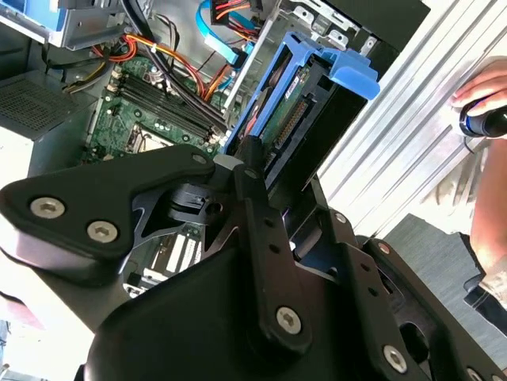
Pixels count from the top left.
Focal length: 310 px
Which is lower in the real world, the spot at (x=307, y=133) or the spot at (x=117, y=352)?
the spot at (x=307, y=133)

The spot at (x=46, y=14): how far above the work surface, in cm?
about 16.6 cm

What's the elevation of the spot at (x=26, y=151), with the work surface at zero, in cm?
about 15.1 cm

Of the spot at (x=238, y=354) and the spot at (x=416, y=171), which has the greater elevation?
the spot at (x=238, y=354)

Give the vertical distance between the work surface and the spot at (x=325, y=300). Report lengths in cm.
about 38.9 cm

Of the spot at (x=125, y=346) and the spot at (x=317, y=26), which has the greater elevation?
the spot at (x=125, y=346)

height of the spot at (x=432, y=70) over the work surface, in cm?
about 0.0 cm

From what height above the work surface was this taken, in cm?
about 44.5 cm

